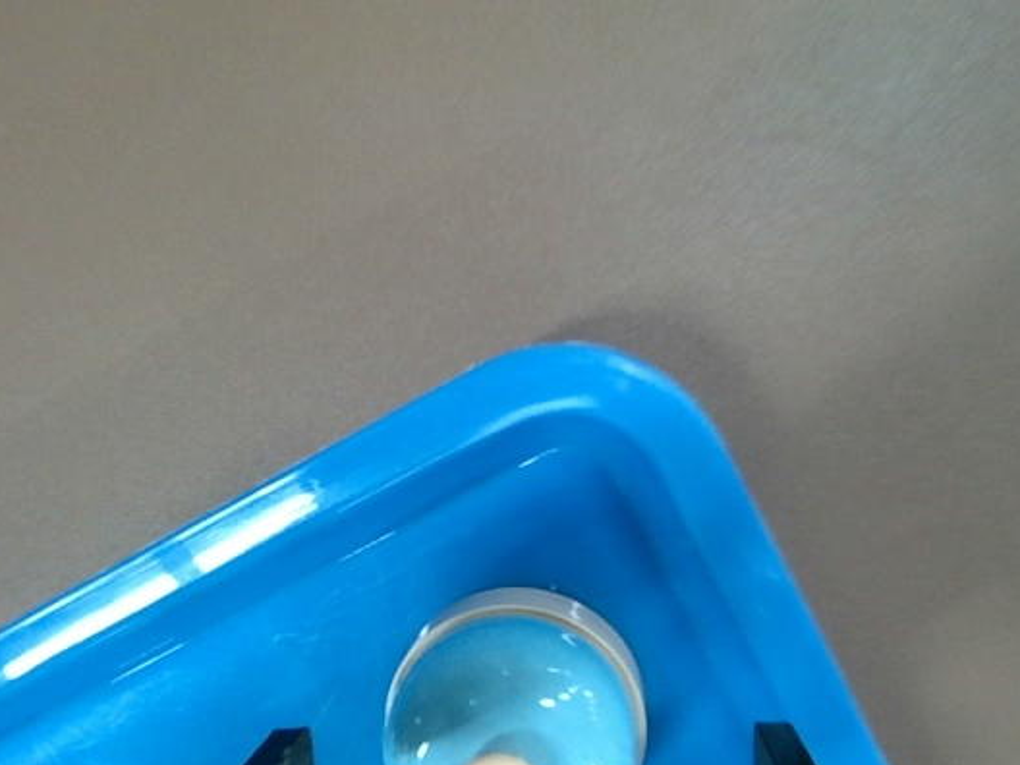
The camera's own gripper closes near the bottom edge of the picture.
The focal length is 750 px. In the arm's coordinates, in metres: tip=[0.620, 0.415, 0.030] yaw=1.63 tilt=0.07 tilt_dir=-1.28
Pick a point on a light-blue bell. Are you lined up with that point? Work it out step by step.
Light-blue bell: pixel (514, 731)
Going straight down, the gripper lands at: (532, 738)
Error right in the picture ~ -0.003 m
Error up in the picture ~ 0.005 m
Picture right, in the arm's axes = (cos(yaw), sin(yaw)) = (cos(1.63), sin(1.63)) = (-0.059, 0.998)
Picture up, in the arm's axes = (-sin(yaw), cos(yaw)) = (-0.998, -0.059)
Move = error right * picture right + error up * picture up = -0.003 * (-0.059, 0.998) + 0.005 * (-0.998, -0.059) = (-0.005, -0.003) m
Goal = tip + move = (0.620, 0.415) + (-0.005, -0.003) = (0.615, 0.412) m
Distance to move = sqrt((-0.005)**2 + (-0.003)**2) = 0.006 m
Lined up (within 0.02 m)? 0.006 < 0.02, so yes
